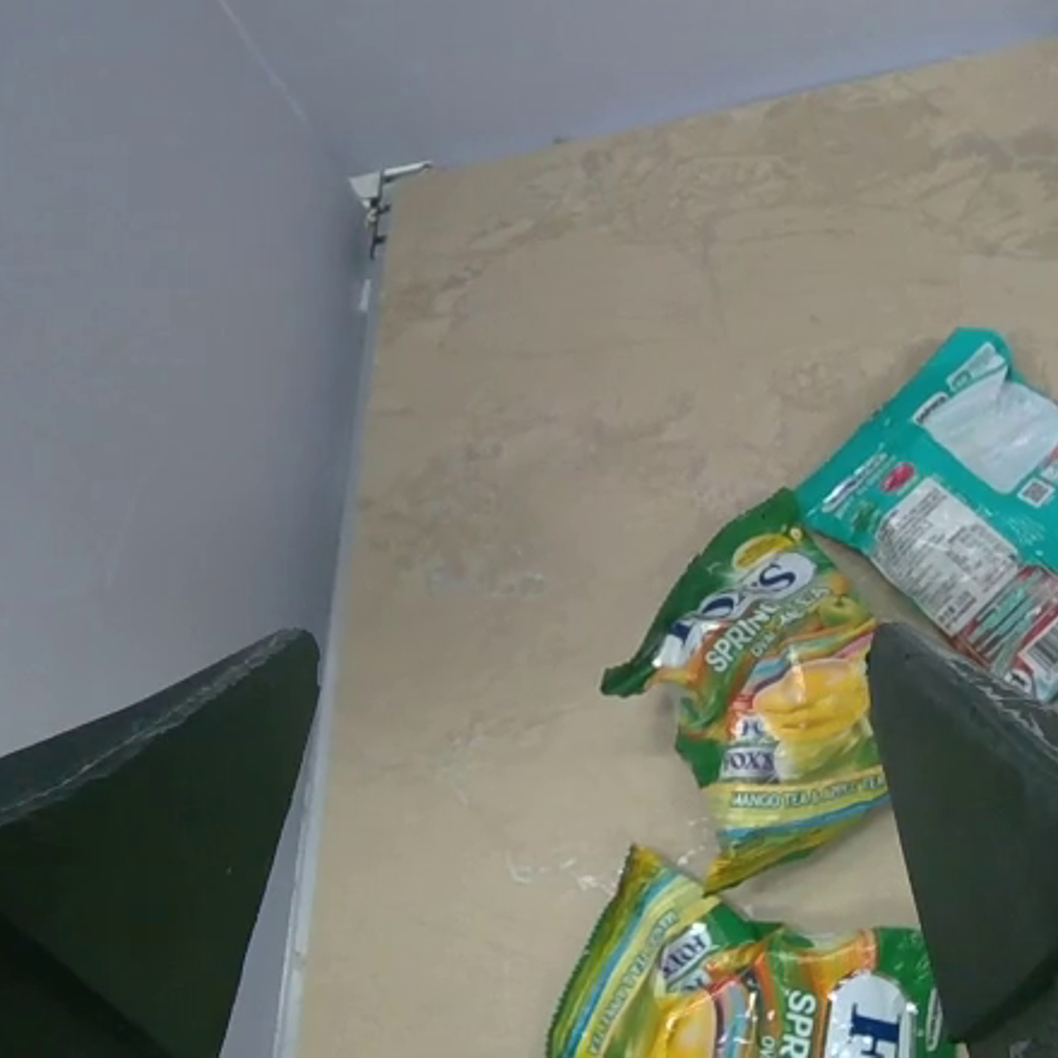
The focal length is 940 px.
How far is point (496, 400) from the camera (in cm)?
56.7
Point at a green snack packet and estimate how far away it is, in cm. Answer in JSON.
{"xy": [761, 631], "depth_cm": 40.6}
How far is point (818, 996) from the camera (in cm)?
35.9
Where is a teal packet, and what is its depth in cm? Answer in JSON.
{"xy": [996, 506], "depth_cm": 42.3}
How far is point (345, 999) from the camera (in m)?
0.43
